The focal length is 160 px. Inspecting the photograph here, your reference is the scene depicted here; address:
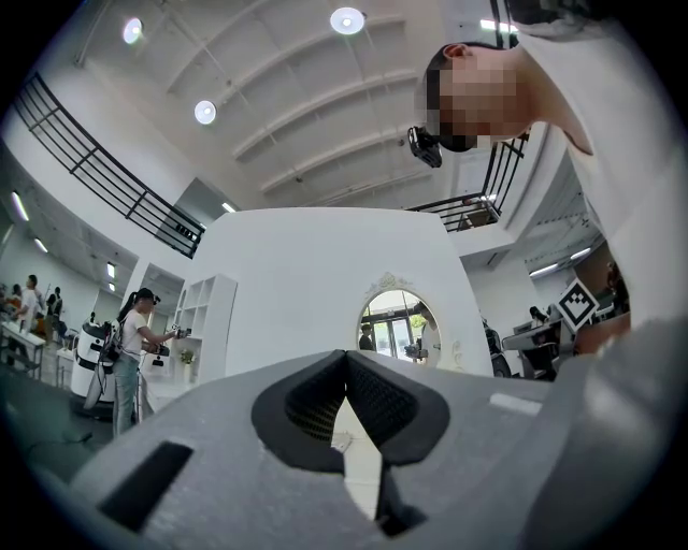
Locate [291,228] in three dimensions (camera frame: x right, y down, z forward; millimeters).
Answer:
(-536, -437, 1608)

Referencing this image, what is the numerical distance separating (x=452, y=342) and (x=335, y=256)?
932 mm

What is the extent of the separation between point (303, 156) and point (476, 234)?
193.95 inches

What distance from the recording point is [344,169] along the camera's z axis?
467.2 centimetres

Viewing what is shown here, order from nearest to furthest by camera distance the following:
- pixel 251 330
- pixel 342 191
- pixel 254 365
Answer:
1. pixel 254 365
2. pixel 251 330
3. pixel 342 191

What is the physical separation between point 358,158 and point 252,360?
5.445 m

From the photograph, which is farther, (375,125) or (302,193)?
(302,193)

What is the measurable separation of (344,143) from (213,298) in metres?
4.998

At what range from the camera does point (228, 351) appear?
1.247 metres

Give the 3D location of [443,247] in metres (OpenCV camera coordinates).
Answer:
(0.638, -0.146, 0.937)

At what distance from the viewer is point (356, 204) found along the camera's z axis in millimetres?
5746

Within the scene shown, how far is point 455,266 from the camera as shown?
85.7 cm

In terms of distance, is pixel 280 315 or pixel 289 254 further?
pixel 289 254

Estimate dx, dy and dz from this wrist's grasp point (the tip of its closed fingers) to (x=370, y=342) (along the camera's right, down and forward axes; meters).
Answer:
(0.149, 0.370, 0.791)

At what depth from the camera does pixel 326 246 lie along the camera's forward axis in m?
1.303

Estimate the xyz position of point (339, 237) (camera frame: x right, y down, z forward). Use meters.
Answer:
(-0.036, -0.263, 1.289)

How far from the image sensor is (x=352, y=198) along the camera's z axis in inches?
215.91

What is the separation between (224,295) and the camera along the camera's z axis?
1.419 m

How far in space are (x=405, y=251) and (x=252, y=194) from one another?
5.536 meters

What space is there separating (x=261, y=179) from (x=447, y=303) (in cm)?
608.1

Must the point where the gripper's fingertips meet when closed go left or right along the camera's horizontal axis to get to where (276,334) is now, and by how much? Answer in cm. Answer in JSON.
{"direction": "left", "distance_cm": 51.3}

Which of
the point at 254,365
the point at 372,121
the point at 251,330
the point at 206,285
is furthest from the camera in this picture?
the point at 372,121

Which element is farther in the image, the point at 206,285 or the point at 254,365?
the point at 206,285

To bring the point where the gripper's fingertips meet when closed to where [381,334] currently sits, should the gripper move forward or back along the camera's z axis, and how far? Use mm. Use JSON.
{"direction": "forward", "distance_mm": 793}

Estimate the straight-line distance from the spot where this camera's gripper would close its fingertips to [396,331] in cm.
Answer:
88.2

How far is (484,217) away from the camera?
8.398ft

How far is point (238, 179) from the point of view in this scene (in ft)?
13.531
